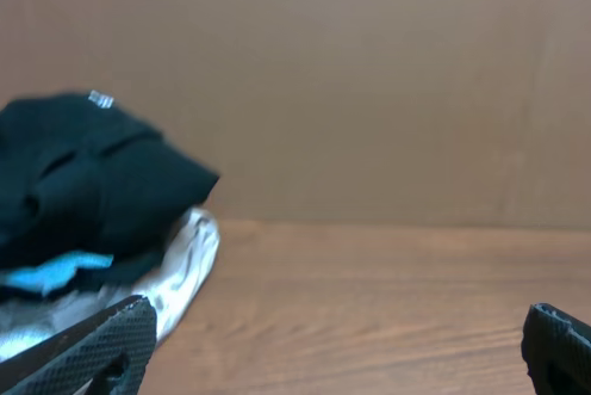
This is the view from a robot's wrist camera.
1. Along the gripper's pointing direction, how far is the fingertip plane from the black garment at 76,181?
20.9 centimeters ahead.
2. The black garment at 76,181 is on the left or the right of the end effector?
It's left for the black garment at 76,181.
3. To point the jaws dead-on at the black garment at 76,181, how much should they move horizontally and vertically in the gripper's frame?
The gripper should go 21.6 centimeters to the left and 6.6 centimeters down.
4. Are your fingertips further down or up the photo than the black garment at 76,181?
The fingertips are further down in the photo.
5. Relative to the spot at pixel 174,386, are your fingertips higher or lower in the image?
The fingertips are higher in the image.
